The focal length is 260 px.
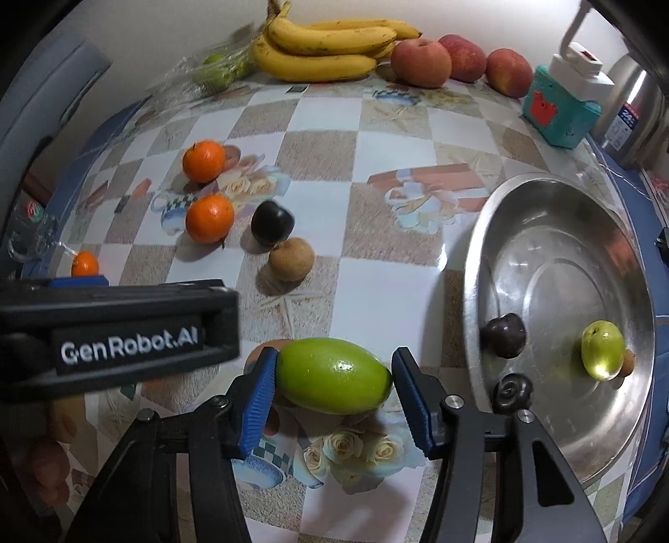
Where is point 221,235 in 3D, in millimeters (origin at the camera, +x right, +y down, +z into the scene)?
(-76, -35, 161)

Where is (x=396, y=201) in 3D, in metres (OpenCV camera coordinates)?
(0.044, -0.060, 0.169)

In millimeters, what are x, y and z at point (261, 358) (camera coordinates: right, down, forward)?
(-30, 30, 103)

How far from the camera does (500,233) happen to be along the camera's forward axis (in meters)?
0.141

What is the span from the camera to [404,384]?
0.093 meters

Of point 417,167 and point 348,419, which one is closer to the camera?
point 348,419

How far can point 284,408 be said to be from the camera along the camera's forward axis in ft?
0.439

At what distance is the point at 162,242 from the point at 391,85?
293 millimetres

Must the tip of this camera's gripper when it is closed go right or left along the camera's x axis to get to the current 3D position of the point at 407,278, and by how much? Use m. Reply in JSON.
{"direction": "right", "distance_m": 0.044}

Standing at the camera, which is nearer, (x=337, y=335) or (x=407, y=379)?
(x=407, y=379)

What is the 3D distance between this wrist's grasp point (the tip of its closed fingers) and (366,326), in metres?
0.028

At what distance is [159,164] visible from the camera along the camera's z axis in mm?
220

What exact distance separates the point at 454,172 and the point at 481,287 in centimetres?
10.6

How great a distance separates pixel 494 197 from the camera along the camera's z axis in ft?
0.424

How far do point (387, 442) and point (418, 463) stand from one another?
2.4 cm

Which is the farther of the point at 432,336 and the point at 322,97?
the point at 322,97

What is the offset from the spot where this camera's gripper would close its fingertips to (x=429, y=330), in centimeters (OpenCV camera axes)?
(5.5, -1.1, 1.2)

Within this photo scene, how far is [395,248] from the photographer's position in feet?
0.522

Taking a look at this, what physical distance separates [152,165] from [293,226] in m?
0.223

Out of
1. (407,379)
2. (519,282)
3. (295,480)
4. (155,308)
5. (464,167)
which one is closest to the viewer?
(155,308)

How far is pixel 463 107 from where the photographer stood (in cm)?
20.4

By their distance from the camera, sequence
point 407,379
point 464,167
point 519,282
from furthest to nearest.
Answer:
1. point 464,167
2. point 519,282
3. point 407,379

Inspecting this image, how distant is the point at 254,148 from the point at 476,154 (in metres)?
0.201

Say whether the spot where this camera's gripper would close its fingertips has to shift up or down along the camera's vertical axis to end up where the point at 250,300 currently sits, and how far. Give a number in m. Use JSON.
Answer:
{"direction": "up", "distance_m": 0.028}

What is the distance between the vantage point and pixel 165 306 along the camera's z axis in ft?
0.215

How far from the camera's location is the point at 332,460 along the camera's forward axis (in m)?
0.122

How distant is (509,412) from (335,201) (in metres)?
0.176
